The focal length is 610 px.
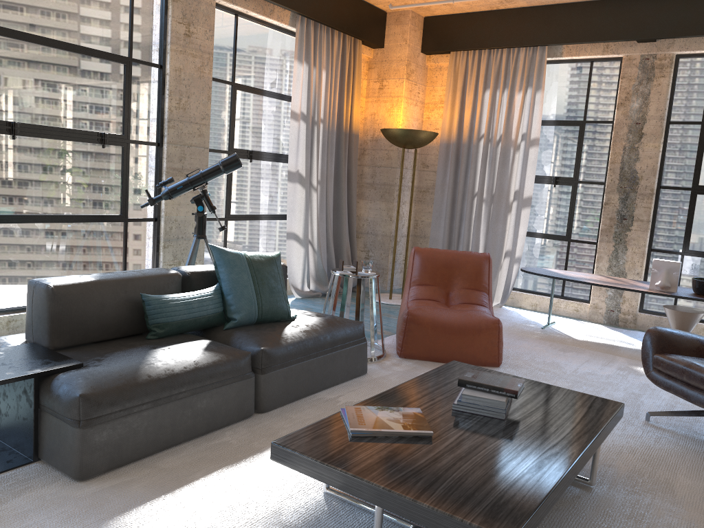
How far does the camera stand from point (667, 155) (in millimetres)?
5965

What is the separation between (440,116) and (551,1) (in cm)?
171

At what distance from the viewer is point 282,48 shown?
20.0ft

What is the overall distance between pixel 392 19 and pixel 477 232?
8.56ft

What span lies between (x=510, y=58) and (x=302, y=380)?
4.70m

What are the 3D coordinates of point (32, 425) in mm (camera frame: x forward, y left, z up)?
(2514, 1317, -668)

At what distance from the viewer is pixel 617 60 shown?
617 cm

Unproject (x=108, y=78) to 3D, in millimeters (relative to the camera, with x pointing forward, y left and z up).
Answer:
(4608, 1837, 1406)

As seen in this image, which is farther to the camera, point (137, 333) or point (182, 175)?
point (182, 175)

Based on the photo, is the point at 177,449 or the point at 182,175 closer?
the point at 177,449

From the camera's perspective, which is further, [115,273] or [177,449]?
[115,273]

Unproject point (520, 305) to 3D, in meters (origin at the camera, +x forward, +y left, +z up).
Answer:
(6.85, -1.90, -0.47)

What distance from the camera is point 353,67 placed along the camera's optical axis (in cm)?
676

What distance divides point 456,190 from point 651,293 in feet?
8.52

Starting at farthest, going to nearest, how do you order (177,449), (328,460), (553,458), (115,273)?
1. (115,273)
2. (177,449)
3. (553,458)
4. (328,460)

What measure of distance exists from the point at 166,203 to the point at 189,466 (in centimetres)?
298

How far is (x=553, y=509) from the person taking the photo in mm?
2483

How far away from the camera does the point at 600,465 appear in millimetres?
2923

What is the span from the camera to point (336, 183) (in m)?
6.74

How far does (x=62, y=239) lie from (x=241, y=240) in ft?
6.04

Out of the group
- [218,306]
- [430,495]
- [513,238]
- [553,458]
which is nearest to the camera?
[430,495]

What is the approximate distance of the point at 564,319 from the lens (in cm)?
635

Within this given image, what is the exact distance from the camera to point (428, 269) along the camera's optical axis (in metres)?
4.97
